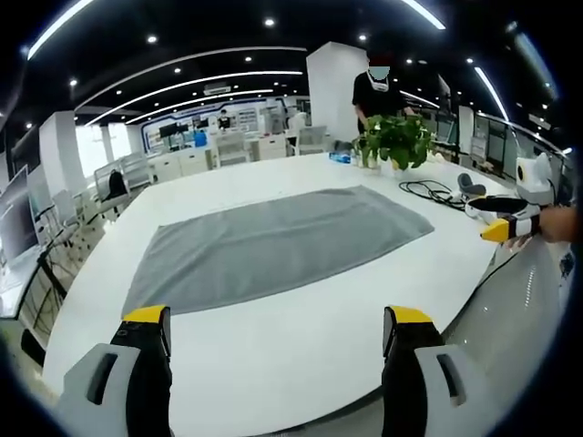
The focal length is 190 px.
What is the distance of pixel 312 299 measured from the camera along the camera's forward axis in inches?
10.71

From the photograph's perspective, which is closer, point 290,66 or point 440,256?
point 440,256

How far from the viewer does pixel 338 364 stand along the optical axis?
178 mm

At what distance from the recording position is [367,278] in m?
0.298

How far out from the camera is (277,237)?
0.421 metres

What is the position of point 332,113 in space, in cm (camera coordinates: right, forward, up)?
(87.1, 312.6, 203.4)

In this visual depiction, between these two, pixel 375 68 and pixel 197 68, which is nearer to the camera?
pixel 375 68

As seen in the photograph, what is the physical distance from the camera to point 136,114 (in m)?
4.625

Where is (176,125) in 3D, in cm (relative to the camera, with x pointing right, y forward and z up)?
(-324.5, 457.1, 289.9)

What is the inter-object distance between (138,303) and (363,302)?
1.258 ft

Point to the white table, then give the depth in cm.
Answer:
(301, 346), 20.7 cm

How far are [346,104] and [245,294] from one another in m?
3.554

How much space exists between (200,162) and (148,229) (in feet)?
7.575

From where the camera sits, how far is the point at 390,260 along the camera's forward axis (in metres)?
0.327

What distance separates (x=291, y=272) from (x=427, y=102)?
7.302 meters

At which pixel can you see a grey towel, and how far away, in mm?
(274, 246), 394 mm

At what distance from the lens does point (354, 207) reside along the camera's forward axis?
52.5cm

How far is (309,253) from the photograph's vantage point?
365 mm

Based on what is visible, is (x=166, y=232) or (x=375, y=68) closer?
(x=166, y=232)
